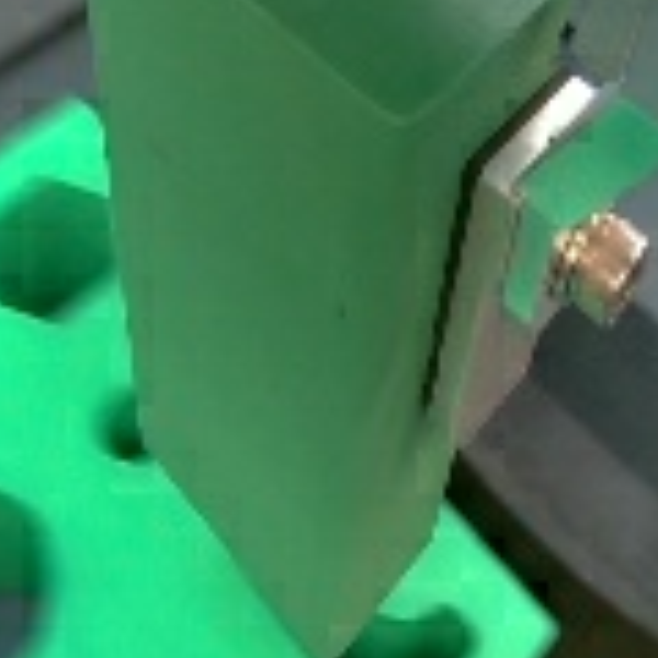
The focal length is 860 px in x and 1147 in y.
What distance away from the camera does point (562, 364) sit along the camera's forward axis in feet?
1.08

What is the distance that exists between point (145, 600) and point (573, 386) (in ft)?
0.58

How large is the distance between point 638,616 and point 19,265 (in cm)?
22.9

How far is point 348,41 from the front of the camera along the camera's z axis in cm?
10.1

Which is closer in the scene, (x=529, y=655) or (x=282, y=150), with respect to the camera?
(x=282, y=150)

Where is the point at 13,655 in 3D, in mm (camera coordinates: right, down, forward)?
(-101, 78, 263)

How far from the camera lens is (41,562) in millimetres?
255

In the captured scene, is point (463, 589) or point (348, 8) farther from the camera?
point (463, 589)

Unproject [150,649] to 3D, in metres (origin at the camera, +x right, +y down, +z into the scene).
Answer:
(-0.048, 0.065, 0.224)

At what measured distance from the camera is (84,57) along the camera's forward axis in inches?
16.71

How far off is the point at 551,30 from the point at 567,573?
157 mm

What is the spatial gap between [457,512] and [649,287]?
0.15 meters

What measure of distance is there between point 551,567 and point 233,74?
6.75 inches

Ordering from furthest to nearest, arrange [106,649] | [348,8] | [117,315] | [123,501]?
[117,315], [123,501], [106,649], [348,8]

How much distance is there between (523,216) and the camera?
105 mm

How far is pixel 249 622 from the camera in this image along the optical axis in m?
0.23

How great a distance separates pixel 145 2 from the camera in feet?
0.38

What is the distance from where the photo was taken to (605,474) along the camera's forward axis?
317mm

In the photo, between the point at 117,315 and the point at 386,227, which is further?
the point at 117,315

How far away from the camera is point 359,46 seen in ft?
0.33

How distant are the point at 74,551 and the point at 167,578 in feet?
0.09

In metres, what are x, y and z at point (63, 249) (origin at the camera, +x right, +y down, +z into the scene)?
(-0.102, -0.023, 0.326)

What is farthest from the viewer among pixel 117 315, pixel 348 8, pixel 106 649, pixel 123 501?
pixel 117 315
